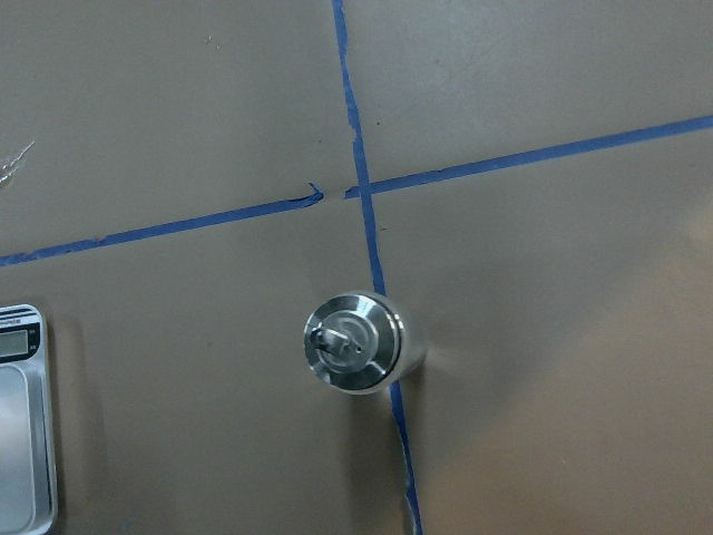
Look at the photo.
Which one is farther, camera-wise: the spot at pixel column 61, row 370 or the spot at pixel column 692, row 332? The spot at pixel column 61, row 370.
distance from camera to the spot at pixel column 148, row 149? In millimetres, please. 495 mm.
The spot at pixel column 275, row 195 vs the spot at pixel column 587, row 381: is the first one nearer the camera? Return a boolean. False
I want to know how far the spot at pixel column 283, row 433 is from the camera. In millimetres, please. 439 mm.
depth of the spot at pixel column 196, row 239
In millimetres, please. 474 mm.
